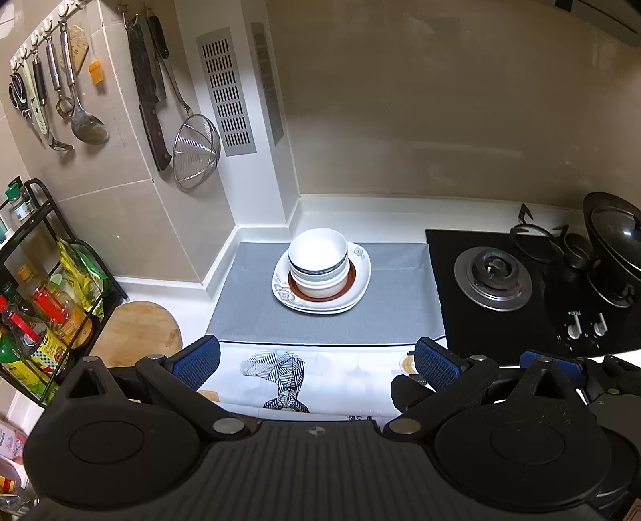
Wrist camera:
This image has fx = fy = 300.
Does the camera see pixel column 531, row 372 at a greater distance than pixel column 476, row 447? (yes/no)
Yes

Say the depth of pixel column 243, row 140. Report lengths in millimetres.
619 mm

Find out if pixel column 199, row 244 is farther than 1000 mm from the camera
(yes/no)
No

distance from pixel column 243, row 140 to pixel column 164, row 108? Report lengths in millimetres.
210 mm

